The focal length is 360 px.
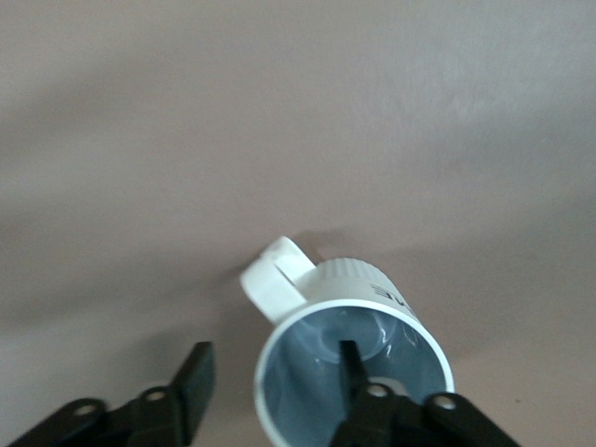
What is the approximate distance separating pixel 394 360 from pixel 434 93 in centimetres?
16.3

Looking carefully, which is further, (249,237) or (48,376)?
(48,376)

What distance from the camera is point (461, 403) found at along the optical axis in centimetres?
10.5

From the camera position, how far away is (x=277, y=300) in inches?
6.75

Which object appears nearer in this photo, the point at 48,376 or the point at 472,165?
the point at 472,165

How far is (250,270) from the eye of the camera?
0.183m

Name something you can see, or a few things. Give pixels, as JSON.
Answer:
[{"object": "off-white cup", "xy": [358, 307]}]

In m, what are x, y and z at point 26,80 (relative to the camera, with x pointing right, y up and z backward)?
(-0.187, 0.099, -0.244)

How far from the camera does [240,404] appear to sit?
0.261 m

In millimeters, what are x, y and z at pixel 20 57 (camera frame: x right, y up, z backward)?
(-190, 114, -242)

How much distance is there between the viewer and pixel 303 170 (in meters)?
0.237

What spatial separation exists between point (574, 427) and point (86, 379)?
0.349 m

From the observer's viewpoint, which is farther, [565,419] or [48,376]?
[48,376]

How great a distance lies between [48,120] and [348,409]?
26.5 cm

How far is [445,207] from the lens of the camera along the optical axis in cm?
23.3

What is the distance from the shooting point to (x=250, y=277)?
0.590 feet

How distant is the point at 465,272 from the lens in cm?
23.7
